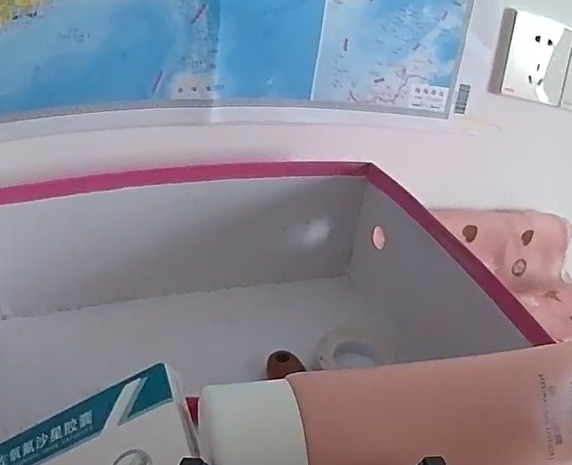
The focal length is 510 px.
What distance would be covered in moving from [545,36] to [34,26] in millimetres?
425

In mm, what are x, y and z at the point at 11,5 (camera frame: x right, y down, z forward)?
(-179, -159, 281)

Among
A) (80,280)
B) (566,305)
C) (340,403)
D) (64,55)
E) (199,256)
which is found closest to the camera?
(340,403)

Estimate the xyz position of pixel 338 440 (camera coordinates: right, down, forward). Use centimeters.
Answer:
(1.3, 5.0, 11.6)

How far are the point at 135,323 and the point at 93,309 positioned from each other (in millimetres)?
38

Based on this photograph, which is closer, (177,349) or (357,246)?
(177,349)

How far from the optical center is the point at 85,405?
0.648ft

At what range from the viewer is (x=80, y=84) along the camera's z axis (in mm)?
324

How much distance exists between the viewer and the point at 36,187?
30.5 cm

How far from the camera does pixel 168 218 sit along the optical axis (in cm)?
35.4

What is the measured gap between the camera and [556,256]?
1.693ft

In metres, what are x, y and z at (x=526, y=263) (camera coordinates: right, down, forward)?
(0.258, 0.025, 0.508)

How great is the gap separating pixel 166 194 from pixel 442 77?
0.248m

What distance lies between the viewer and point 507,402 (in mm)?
139

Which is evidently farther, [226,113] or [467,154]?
[467,154]

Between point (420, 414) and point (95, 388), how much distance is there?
23.6cm

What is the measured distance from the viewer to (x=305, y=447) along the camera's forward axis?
113 millimetres

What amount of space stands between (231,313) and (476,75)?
0.295 metres

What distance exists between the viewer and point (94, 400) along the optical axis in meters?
0.199

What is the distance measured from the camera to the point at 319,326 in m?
0.373

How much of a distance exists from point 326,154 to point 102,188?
0.182 metres

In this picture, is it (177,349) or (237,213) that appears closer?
(177,349)

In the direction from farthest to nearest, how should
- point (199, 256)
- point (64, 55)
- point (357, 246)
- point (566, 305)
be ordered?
point (566, 305) → point (357, 246) → point (199, 256) → point (64, 55)
